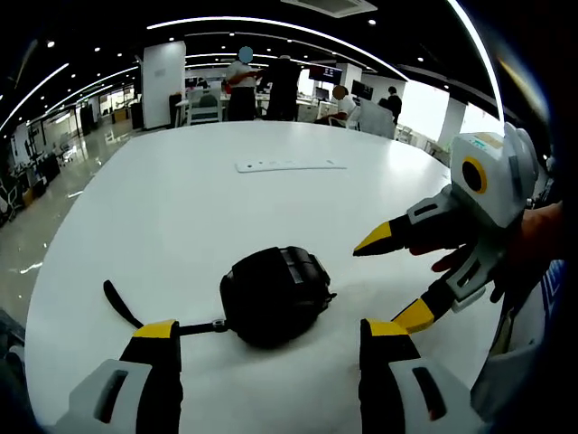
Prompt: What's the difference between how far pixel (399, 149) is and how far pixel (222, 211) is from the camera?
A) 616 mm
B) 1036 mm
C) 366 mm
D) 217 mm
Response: A

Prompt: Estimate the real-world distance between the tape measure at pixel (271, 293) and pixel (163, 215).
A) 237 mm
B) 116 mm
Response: A

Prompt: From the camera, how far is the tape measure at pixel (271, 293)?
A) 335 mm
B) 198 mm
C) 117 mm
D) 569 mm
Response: C

